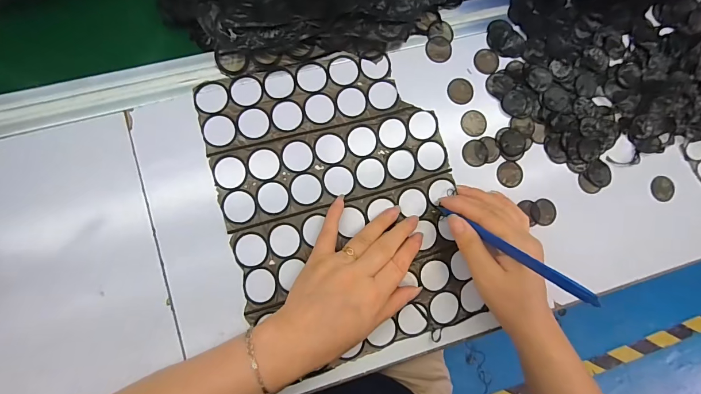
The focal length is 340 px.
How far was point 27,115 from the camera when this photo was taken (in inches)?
12.38

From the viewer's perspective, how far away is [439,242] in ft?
1.13

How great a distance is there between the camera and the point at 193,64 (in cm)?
33.2

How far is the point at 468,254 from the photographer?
0.987 feet

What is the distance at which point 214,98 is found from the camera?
33.3 centimetres

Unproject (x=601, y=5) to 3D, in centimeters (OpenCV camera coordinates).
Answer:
(27.7, -21.2, 37.9)

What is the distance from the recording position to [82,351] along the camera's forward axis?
0.42 m

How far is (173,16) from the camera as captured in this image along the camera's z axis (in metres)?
0.33

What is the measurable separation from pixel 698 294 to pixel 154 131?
160.6cm

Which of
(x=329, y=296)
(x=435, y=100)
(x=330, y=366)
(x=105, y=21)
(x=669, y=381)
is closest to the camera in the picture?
(x=329, y=296)

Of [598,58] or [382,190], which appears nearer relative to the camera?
[382,190]

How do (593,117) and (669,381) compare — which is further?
(669,381)

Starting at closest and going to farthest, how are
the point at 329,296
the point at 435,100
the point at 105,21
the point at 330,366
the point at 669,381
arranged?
the point at 329,296
the point at 330,366
the point at 435,100
the point at 105,21
the point at 669,381

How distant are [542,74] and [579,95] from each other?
47mm

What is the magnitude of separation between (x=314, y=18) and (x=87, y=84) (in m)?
0.22

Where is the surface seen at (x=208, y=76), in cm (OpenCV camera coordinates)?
(-13.9, -11.8, 33.5)

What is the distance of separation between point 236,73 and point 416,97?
0.18m

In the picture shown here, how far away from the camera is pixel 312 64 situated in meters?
0.35

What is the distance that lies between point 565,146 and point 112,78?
1.514 feet

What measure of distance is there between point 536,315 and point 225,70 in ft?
1.18

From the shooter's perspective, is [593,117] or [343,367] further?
[593,117]

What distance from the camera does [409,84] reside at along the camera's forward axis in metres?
0.35

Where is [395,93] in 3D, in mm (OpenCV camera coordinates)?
(46, -107, 352)
